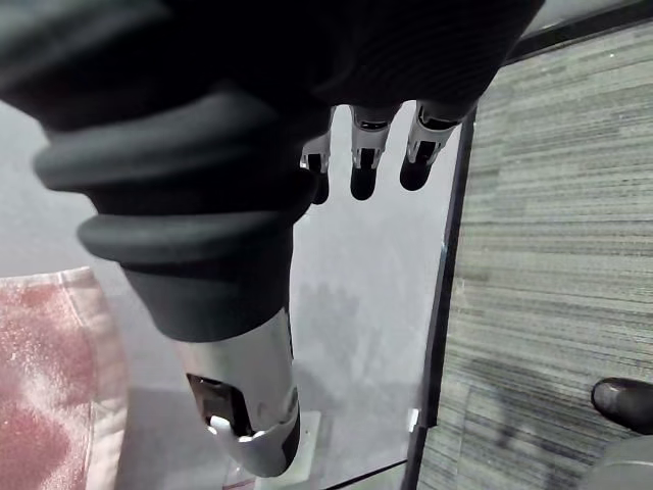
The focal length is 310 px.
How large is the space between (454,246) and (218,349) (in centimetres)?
74.3

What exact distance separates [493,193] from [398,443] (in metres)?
0.562

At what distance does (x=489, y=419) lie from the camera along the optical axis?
1.944ft

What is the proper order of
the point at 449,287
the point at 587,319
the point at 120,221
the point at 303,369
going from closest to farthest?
the point at 120,221
the point at 303,369
the point at 587,319
the point at 449,287

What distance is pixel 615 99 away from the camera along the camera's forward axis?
576 millimetres

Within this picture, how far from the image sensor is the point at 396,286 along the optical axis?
0.568 metres

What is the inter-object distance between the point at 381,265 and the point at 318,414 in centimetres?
25.0

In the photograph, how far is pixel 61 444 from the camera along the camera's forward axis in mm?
219

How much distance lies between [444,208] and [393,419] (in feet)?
1.504

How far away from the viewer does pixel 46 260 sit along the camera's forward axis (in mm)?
217

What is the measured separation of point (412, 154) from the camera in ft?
0.486

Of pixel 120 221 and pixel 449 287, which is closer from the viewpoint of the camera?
pixel 120 221

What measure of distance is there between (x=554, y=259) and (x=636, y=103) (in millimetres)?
318

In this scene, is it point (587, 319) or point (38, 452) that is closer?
point (38, 452)

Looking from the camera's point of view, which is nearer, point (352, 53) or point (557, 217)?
point (352, 53)

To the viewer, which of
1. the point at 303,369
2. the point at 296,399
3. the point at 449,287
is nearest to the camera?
the point at 296,399

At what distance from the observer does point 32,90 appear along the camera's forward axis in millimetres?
38

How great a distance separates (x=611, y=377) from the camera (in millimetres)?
490

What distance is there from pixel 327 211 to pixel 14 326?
32.7 centimetres

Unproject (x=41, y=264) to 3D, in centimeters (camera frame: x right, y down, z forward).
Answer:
(-19.4, 0.6, 21.5)

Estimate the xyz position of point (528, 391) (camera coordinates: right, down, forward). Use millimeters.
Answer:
(380, 247, 562)

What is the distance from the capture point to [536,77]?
2.245 feet

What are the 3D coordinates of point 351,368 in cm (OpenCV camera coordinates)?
(5.1, 17.4, 47.9)
